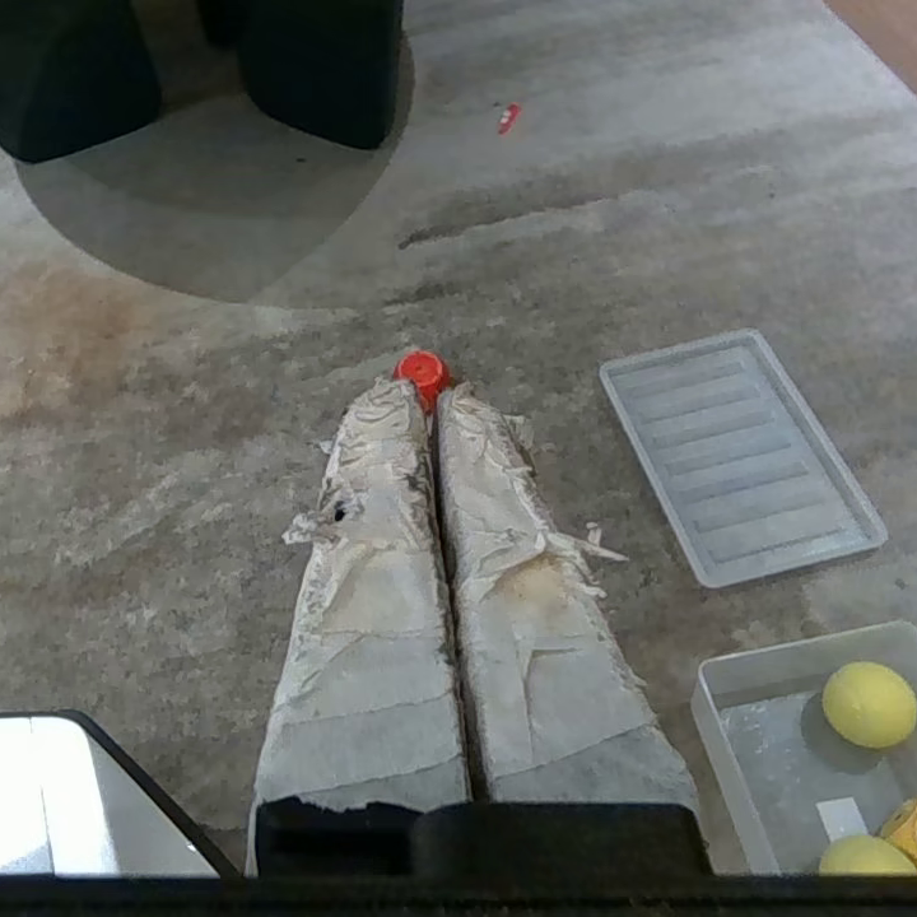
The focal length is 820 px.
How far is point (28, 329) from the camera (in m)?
1.023
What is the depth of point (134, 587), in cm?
81.7
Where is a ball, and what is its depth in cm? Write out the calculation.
Location: (870, 704)
Opposite edges: (840, 735), (900, 675)
Size in the image = sqrt((900 - 840)^2 + (735 - 675)^2) = 85 px
Actual size: about 6.5 cm
Depth = focal length * actual size / size in the image = 820 * 6.5 / 85 = 62.7 cm
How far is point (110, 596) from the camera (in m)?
0.815
